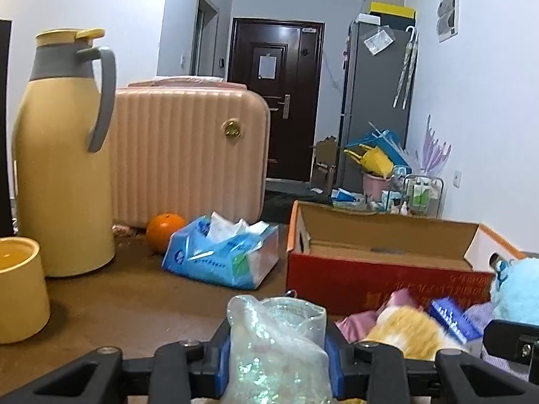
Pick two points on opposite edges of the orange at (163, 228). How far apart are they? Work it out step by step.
True span ~ 5.8 cm
Endpoints: (150, 245), (175, 214)
Span in pixels = sqrt((175 - 150)**2 + (245 - 214)**2) = 40 px
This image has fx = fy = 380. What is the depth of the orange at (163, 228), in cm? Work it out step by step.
Depth = focal length * true span / span in pixels = 380 * 5.8 / 40 = 55.1 cm
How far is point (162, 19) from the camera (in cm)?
239.0
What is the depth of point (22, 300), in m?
0.290
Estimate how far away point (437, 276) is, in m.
0.386
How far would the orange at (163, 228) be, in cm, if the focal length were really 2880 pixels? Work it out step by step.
Depth = focal length * true span / span in pixels = 2880 * 5.8 / 40 = 417.6 cm
